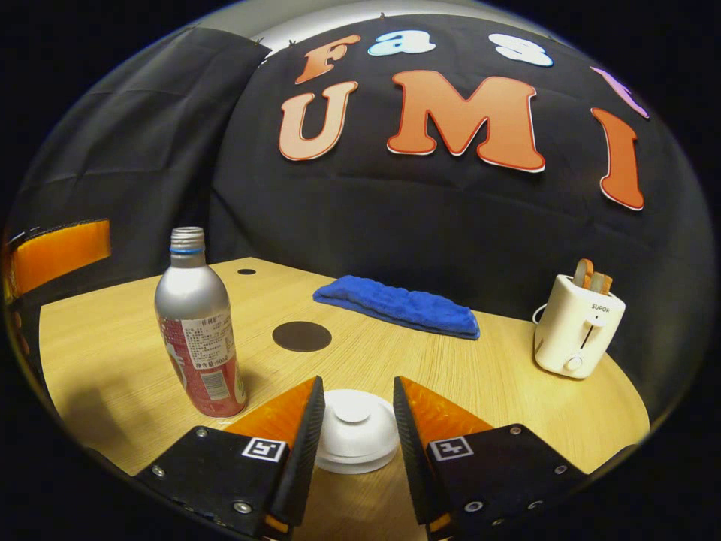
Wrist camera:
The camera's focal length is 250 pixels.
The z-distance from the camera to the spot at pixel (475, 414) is 21.6 cm.
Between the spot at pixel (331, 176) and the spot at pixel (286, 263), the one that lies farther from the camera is the spot at pixel (286, 263).
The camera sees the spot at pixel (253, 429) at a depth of 7.6 cm.
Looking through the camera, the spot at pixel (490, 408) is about 22.4 cm away.
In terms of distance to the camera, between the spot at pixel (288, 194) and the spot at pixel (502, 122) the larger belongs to the spot at pixel (288, 194).
